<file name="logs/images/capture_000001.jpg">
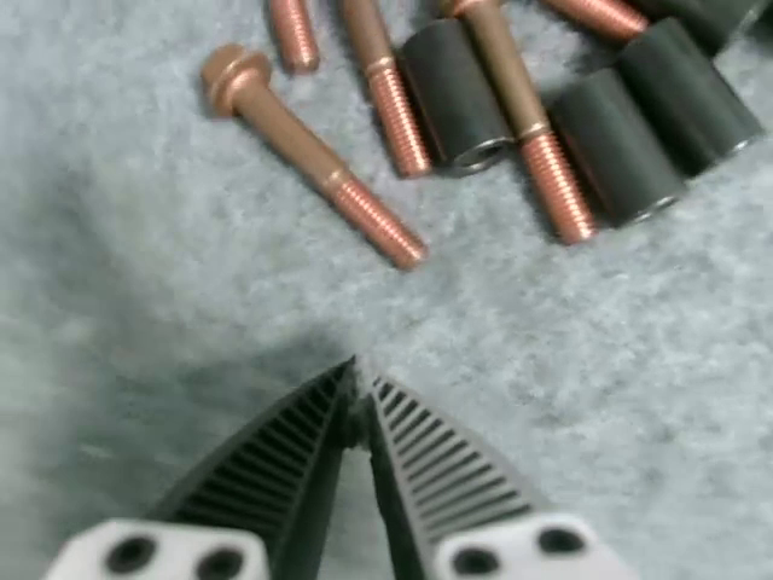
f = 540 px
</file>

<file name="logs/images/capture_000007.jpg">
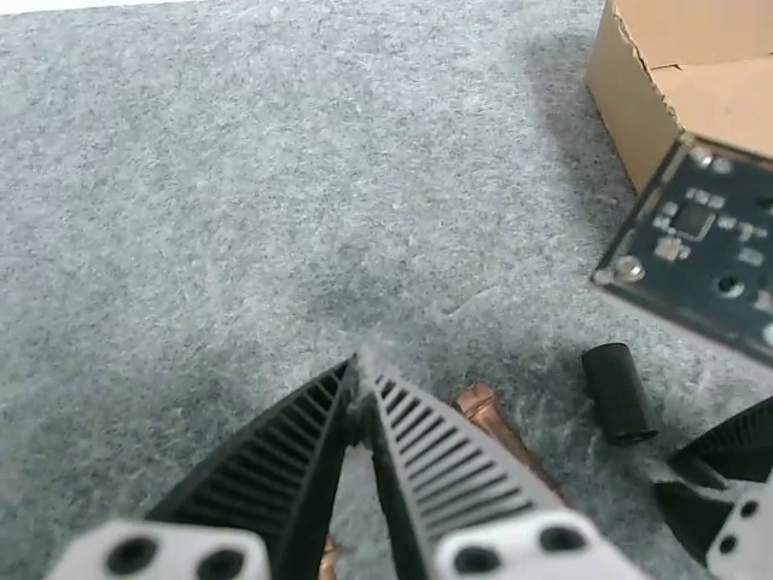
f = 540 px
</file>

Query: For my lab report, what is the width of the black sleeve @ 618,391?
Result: 1.8 centimetres
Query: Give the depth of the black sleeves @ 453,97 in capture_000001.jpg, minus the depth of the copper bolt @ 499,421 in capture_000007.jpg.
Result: -6.9 centimetres
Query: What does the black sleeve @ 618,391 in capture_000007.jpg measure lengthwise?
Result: 3.6 centimetres
